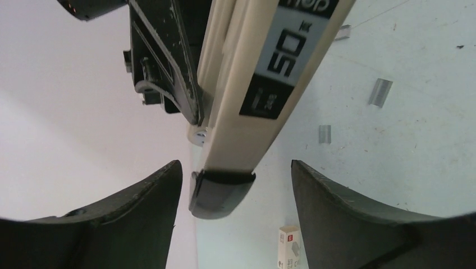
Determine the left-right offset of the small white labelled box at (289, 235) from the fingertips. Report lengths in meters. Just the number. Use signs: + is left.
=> -0.070
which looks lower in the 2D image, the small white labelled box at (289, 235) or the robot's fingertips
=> the small white labelled box at (289, 235)
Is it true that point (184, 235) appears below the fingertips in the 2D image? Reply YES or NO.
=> YES
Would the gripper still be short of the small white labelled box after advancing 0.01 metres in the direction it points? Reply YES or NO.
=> YES
